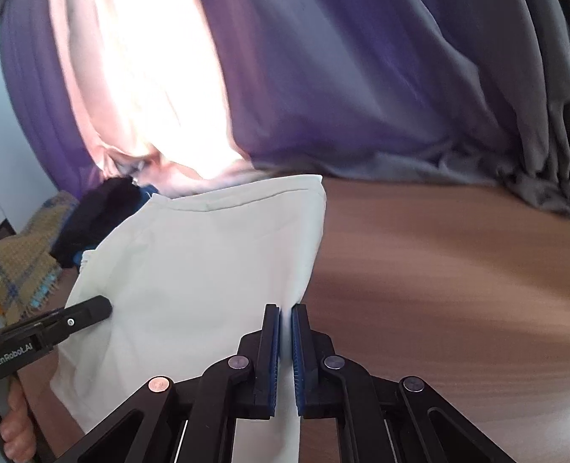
- what is distance of the wooden tabletop near 449,267 to the camera
Use cm. Tell me briefly.
- 25.6 centimeters or so.
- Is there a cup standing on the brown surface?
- No, there's no cup in view.
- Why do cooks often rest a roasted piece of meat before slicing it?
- So it keeps more of its juices.
- Which is the more faraway one, the point at 367,82 or the point at 217,173? Answer in a sentence.
- My answer is the point at 217,173.
- Is the point at 147,374 in excess of 6 centimeters from the lens? Yes or no?
- yes
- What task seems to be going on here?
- The gripper seems to be picking up or folding a piece of white cloth.
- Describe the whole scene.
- A black gripper is at a piece of white cloth over a brown wooden surface. Purple-gray curtains hang behind it, with bright light coming through on the left. Some dark fabric and a patterned cloth are also at the left, and part of a hand shows at the lower left edge.
- Would the point at 366,216 be more than 92 centimeters from the camera in this shot? Yes or no?
- no
